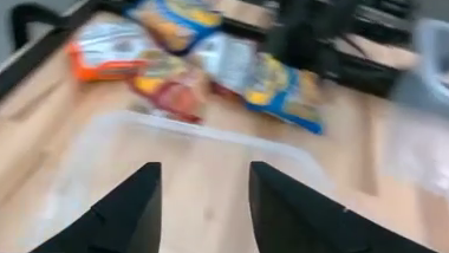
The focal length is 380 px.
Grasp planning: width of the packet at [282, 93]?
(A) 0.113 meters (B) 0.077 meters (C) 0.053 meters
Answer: (A)
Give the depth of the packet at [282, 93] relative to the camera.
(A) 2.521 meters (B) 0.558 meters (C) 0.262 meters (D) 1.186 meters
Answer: (B)
